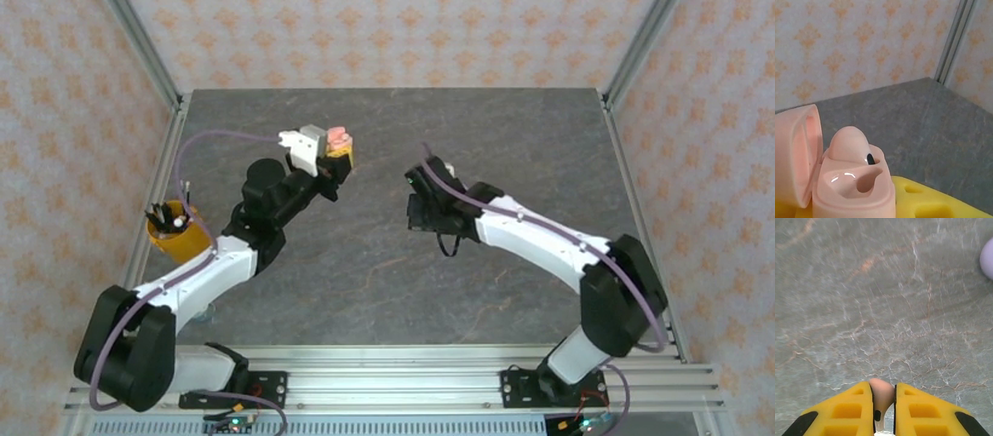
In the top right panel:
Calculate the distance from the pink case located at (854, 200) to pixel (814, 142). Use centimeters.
3 centimeters

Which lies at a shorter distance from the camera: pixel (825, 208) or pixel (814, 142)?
Pixel (825, 208)

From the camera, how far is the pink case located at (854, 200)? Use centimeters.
6 centimeters

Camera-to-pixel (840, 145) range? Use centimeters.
8 centimeters

